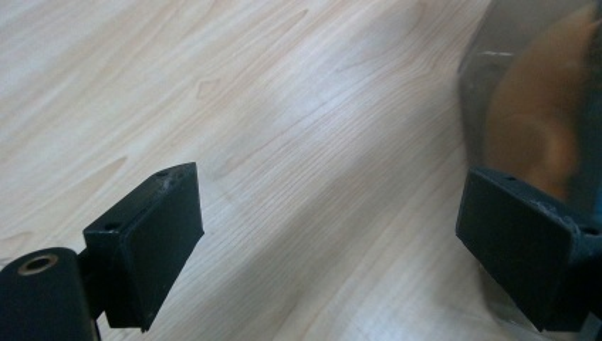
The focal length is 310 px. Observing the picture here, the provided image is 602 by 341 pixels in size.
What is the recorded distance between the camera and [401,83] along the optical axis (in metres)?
0.23

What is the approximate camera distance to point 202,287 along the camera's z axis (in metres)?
0.18

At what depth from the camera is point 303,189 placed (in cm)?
20.1

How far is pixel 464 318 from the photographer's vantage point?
0.18 meters

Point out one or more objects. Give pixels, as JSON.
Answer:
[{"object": "container wall", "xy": [530, 91]}]

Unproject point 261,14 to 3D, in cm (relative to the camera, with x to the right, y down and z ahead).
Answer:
(-3.1, -12.5, 24.6)

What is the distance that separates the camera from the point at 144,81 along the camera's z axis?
0.747ft

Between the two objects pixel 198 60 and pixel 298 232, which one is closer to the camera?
pixel 298 232

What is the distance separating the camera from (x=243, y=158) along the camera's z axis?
208mm

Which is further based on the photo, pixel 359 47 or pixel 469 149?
pixel 359 47

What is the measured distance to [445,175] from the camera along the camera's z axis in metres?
0.20

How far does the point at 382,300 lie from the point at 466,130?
0.420ft

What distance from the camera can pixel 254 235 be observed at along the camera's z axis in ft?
0.63

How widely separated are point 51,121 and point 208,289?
0.17 metres

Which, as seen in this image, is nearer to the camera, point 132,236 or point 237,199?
point 132,236

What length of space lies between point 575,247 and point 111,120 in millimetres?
252

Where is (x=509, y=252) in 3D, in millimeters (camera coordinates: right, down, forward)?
(51, 20, 76)

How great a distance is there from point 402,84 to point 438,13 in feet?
0.25
